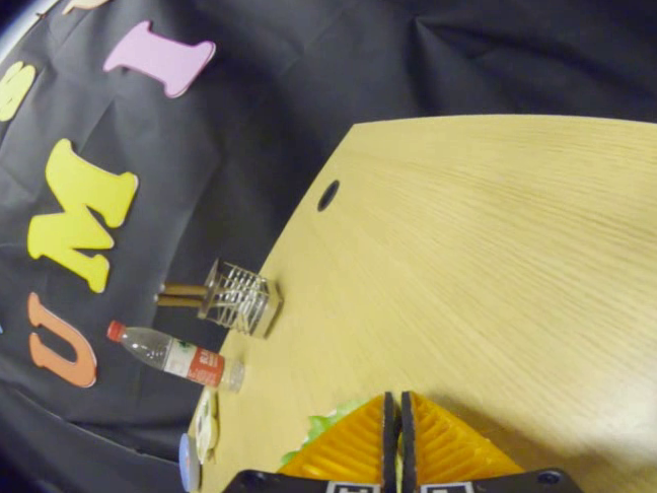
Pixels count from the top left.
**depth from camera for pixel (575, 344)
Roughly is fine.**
92 millimeters

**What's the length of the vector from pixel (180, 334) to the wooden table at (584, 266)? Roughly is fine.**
894 millimeters

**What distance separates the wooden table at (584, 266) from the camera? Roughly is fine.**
104 millimeters

